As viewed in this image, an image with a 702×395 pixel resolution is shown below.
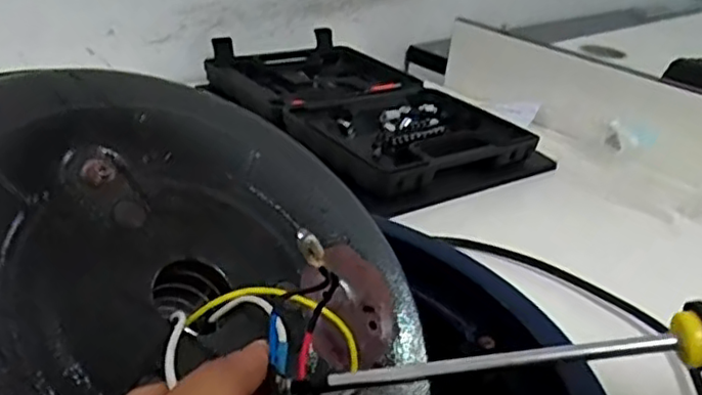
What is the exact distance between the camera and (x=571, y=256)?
722mm

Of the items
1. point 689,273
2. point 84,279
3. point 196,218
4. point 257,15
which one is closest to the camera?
point 84,279

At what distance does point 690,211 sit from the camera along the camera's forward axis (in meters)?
0.606

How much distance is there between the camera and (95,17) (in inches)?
28.02

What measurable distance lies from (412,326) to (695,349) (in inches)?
5.23

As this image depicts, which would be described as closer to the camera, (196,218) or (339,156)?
(196,218)

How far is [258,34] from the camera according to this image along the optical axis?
85.5 centimetres

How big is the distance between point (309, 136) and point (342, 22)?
40.7 centimetres

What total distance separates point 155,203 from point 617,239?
53.2cm

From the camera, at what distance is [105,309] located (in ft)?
0.759

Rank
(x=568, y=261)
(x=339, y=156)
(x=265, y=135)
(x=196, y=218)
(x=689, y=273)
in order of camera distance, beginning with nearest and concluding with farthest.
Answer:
(x=196, y=218) < (x=265, y=135) < (x=339, y=156) < (x=689, y=273) < (x=568, y=261)

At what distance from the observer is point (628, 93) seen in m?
0.721

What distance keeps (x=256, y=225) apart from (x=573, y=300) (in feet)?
0.974

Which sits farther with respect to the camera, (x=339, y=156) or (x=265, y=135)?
(x=339, y=156)

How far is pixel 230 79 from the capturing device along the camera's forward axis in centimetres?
73.6

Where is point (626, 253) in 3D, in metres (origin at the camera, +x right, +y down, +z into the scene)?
(0.281, 0.057, 0.675)

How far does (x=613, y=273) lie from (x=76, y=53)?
2.029ft

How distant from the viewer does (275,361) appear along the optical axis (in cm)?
21.8

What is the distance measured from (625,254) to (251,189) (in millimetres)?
498

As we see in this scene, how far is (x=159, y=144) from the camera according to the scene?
0.940ft

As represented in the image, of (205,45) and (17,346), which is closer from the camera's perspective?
(17,346)

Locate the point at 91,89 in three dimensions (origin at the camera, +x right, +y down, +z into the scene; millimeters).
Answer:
(-111, -46, 284)

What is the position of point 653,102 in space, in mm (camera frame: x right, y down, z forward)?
(322, -101, 707)
